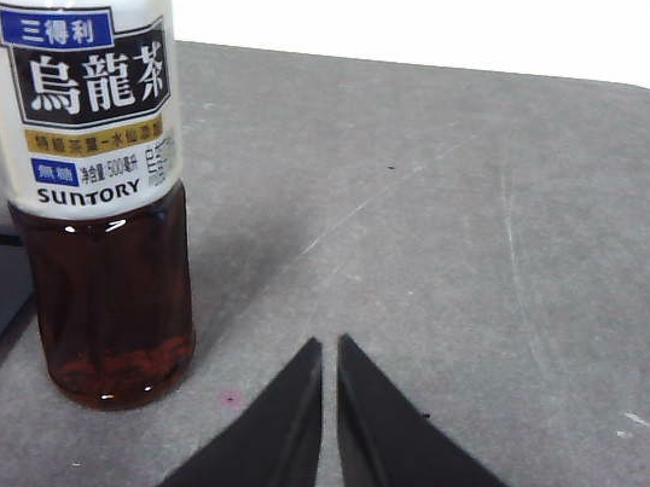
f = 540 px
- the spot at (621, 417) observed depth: 10.4 inches.
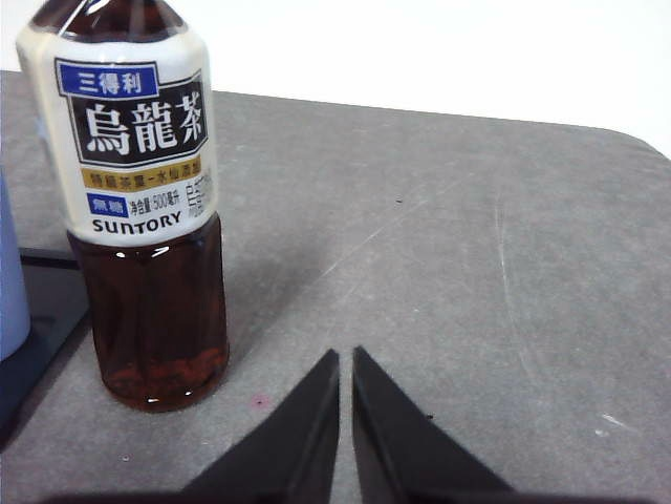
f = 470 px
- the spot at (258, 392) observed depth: 10.0 inches.
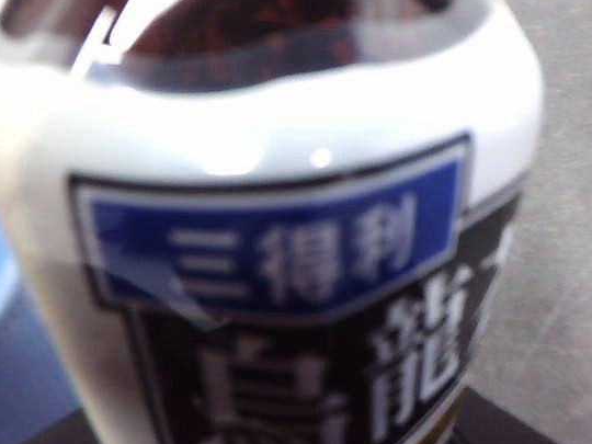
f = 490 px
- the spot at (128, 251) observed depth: 2.4 inches.
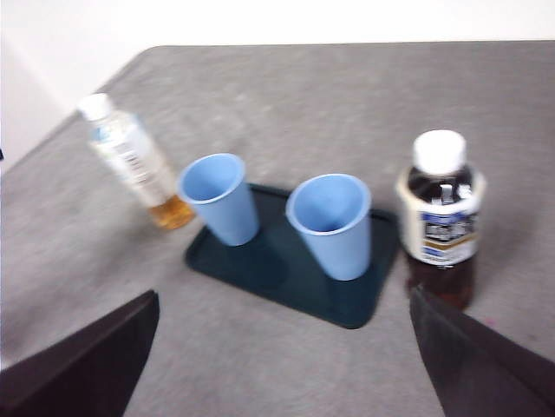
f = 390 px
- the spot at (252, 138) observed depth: 26.6 inches.
